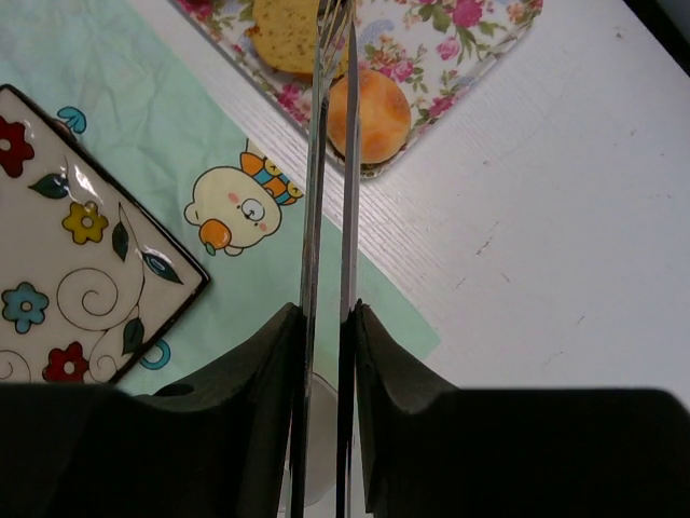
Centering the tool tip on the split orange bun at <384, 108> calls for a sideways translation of 0.03 metres to the right.
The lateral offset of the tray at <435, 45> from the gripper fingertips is 0.08 metres to the right.
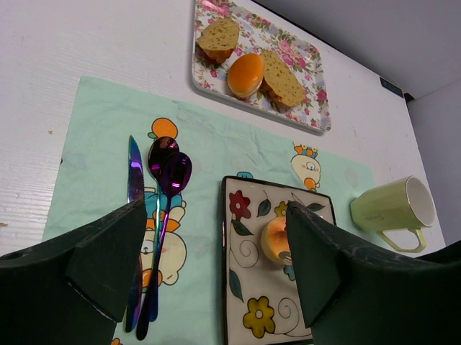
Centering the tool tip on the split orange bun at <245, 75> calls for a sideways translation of 0.03 metres to the right.
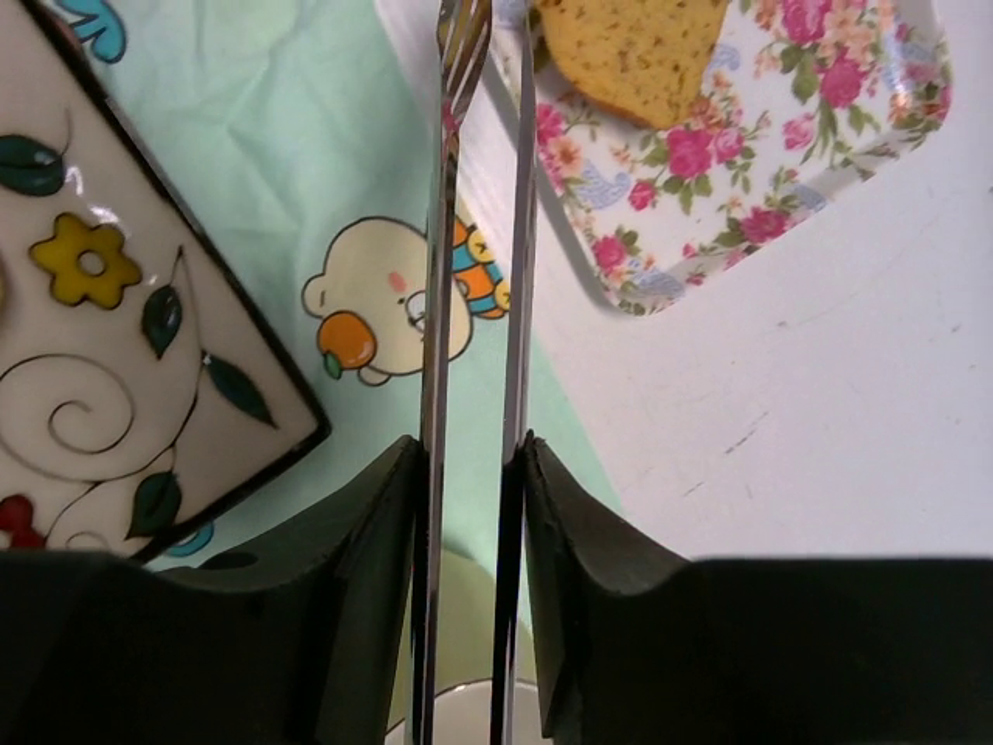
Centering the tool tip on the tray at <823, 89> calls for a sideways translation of 0.16 metres to the right.
